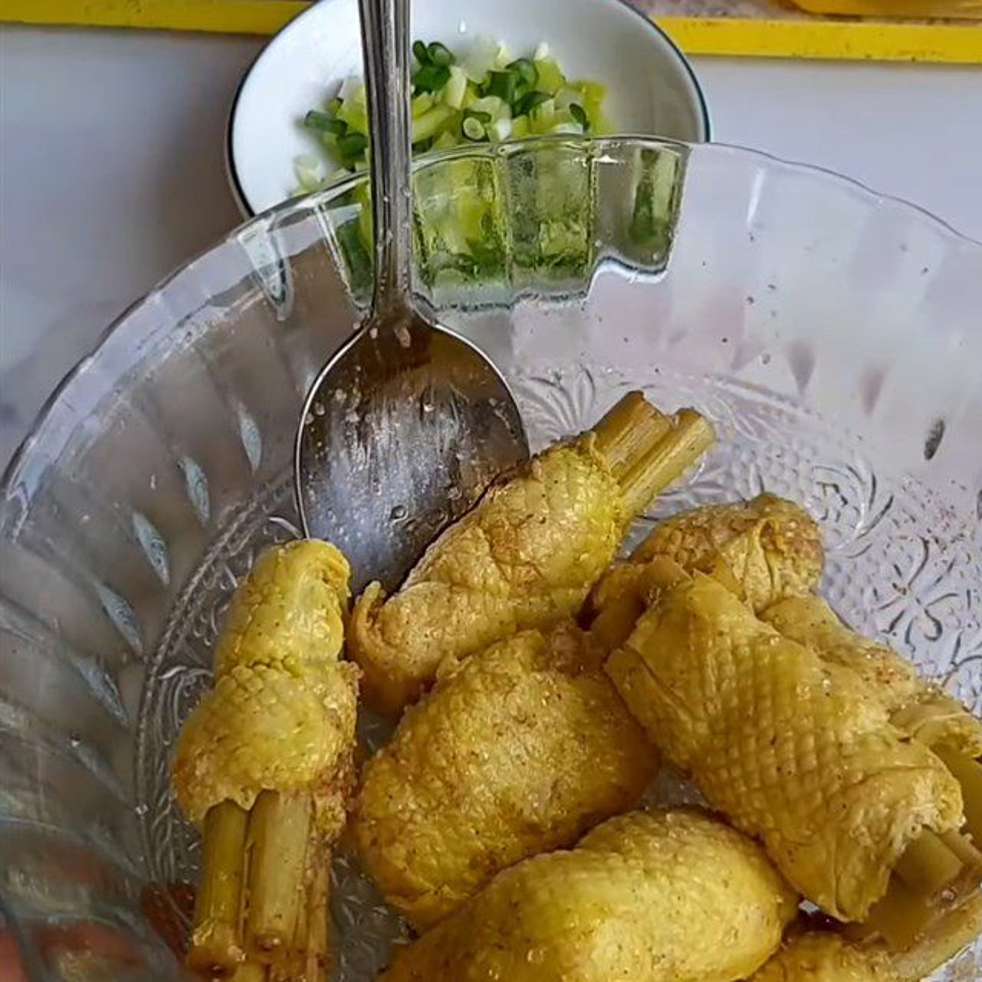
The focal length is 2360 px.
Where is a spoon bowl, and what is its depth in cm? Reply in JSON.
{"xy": [399, 441], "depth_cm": 46.2}
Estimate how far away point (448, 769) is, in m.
0.405
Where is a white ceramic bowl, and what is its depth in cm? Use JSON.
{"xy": [462, 20], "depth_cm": 55.6}
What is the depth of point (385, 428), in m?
0.460
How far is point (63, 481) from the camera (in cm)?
43.6
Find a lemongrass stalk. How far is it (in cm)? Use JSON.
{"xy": [220, 893], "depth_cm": 39.1}
